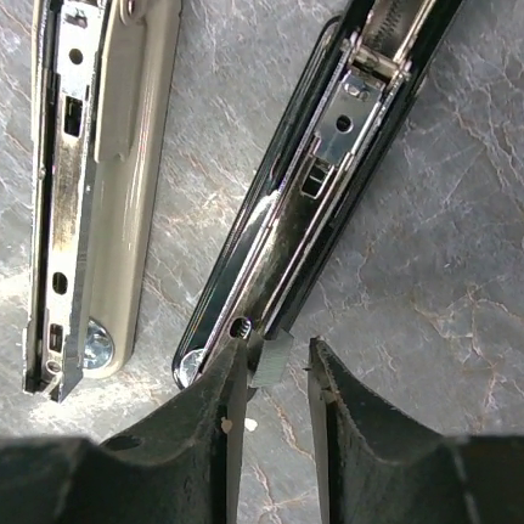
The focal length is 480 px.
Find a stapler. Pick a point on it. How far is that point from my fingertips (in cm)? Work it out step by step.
Where the fingertips would meet: pixel (276, 350), depth ≈ 14.9 cm
Stapler: pixel (103, 54), depth ≈ 11.8 cm
Forward = object depth − fingertip depth = 11.8 − 14.9 = -3.1 cm
Right of the fingertips ≈ -4.3 cm
Down from the fingertips ≈ -7.8 cm
Total distance = √(forward² + right² + down²) = √((-3.1)² + (-4.3)² + (-7.8)²) = 9.4 cm
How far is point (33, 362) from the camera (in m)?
0.17
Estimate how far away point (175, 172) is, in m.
0.16
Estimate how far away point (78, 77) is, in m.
0.12
